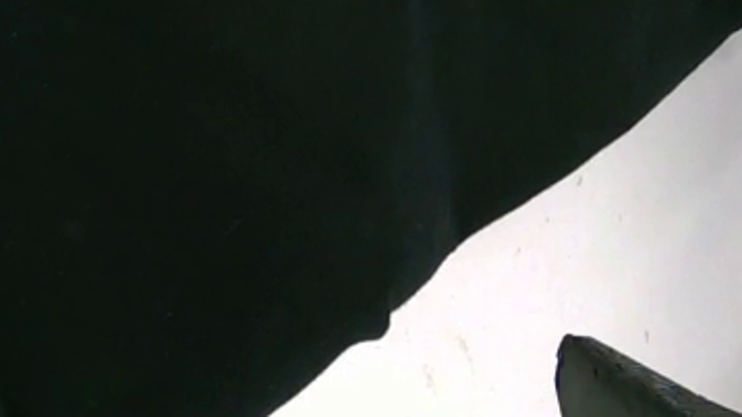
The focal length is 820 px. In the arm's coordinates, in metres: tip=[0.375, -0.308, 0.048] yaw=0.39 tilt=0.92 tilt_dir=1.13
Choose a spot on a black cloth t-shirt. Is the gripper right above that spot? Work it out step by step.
Black cloth t-shirt: at (162, 50)
Going straight down, the gripper lands at: (277, 337)
Offset right in the picture ≈ -0.018 m
Offset up in the picture ≈ 0.055 m
Picture right, in the arm's axes = (cos(yaw), sin(yaw)) = (cos(0.39), sin(0.39)) = (0.925, 0.380)
Picture up, in the arm's axes = (-sin(yaw), cos(yaw)) = (-0.380, 0.925)
Move = offset right * picture right + offset up * picture up = -0.018 * (0.925, 0.380) + 0.055 * (-0.380, 0.925) = (-0.038, 0.044) m
Target = tip + move = (0.375, -0.308) + (-0.038, 0.044) = (0.337, -0.264) m
Distance to move = sqrt((-0.038)^2 + 0.044^2) = 0.058 m
Lined up (within 0.02 m)? 0.058 >= 0.02, so no
